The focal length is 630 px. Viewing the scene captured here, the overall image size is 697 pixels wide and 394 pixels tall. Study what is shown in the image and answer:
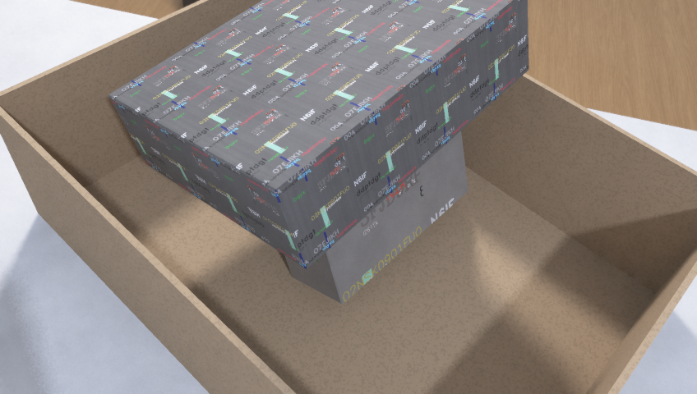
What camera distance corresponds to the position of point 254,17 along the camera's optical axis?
1.447ft

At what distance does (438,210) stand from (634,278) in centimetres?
16.8

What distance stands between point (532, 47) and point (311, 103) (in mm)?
1826

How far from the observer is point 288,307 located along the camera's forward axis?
46.2 cm

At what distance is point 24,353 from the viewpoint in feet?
1.395

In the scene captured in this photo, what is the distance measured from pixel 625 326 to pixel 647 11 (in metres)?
2.069

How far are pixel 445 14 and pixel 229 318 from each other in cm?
25.5

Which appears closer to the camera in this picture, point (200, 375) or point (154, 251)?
point (200, 375)

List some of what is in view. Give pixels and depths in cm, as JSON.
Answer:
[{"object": "box", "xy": [320, 107], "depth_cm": 34.1}]

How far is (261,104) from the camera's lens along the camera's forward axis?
1.166 feet

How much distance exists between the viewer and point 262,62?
39.1 centimetres

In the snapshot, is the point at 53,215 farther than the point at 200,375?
Yes

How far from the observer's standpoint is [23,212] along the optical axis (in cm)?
50.0

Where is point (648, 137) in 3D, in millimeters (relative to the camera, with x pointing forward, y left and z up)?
(620, -296, 59)

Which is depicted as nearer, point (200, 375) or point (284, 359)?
point (200, 375)

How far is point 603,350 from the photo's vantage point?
0.461m

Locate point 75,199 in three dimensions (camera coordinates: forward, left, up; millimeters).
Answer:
(382, 166, -1)

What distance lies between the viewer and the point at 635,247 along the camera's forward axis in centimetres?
48.6
